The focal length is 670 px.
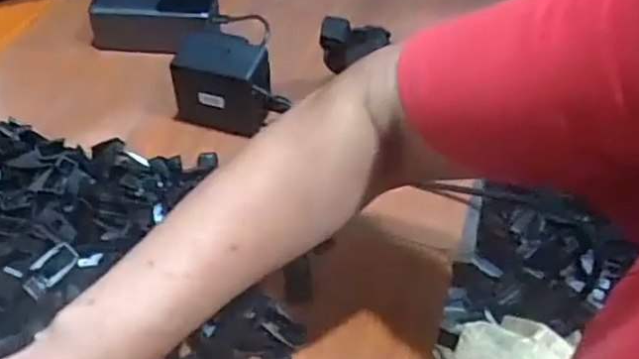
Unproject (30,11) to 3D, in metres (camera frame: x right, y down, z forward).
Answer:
(-0.336, -0.197, 0.734)

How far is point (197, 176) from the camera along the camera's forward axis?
0.546m

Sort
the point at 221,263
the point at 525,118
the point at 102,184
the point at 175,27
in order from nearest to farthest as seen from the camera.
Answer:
the point at 525,118 → the point at 221,263 → the point at 102,184 → the point at 175,27

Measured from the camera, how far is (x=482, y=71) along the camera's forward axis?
0.339 meters

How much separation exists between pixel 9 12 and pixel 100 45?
0.155m

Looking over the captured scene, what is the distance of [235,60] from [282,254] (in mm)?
232

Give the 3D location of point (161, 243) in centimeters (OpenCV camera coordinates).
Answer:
(-8.7, 3.6, 36.3)

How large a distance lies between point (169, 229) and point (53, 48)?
1.401 ft

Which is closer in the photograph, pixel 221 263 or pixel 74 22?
pixel 221 263

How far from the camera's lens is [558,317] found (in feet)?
3.205

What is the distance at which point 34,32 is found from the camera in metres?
0.707

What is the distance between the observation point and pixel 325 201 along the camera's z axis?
1.239ft

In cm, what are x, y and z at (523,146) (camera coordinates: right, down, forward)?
(9.2, -1.6, 33.1)

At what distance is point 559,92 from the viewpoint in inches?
12.09

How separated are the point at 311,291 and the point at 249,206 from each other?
15.9cm

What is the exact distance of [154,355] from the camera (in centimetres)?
35.3

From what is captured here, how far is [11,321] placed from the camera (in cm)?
42.7

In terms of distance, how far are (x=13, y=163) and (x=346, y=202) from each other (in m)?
0.300

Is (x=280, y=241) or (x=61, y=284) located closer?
(x=280, y=241)

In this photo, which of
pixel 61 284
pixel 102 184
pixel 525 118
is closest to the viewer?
pixel 525 118

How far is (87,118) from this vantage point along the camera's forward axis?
63.2 centimetres

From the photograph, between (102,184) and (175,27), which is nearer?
(102,184)

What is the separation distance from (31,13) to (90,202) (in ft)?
1.204
